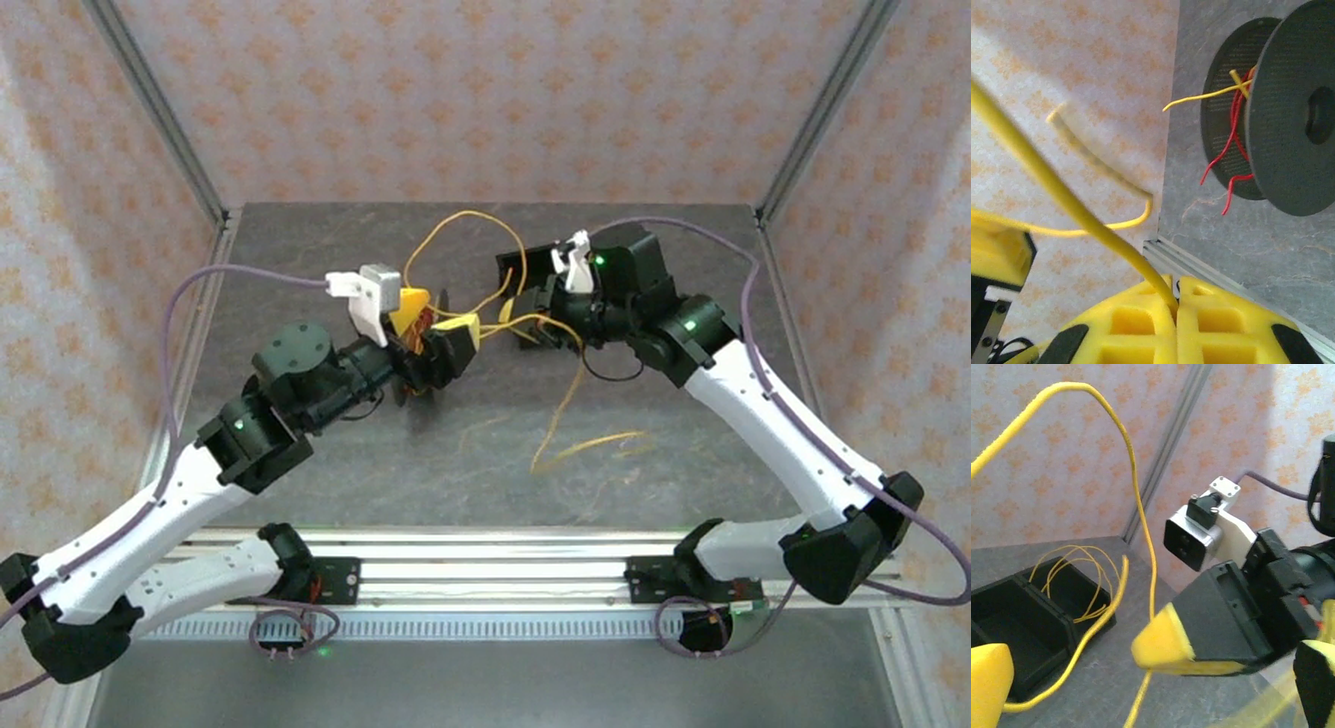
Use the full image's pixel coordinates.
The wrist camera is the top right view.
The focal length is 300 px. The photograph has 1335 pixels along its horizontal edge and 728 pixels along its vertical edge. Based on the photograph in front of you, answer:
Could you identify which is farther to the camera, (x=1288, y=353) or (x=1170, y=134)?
(x=1170, y=134)

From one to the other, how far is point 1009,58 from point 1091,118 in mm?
196

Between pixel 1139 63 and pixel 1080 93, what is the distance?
0.171 metres

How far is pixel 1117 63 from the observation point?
71.4 centimetres

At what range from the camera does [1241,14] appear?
499mm

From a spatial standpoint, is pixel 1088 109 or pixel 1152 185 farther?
pixel 1152 185

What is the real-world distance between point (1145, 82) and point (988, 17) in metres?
0.341

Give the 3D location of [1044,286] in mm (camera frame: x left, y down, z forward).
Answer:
(251, 242, 711)

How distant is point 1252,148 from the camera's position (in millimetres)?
231

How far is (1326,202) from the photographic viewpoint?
0.977 feet

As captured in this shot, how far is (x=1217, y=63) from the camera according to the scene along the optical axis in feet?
0.902

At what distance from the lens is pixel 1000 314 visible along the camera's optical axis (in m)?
0.204

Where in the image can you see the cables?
(1046, 178)

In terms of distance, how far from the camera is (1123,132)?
0.747 m

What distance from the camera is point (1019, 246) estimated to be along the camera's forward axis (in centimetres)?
17.5

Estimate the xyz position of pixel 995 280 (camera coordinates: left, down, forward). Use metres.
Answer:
(0.099, 0.062, 0.195)

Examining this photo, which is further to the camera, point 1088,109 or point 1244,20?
point 1088,109

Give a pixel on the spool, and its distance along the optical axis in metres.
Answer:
[1297, 114], 0.248 metres

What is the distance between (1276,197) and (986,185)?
57.8 cm
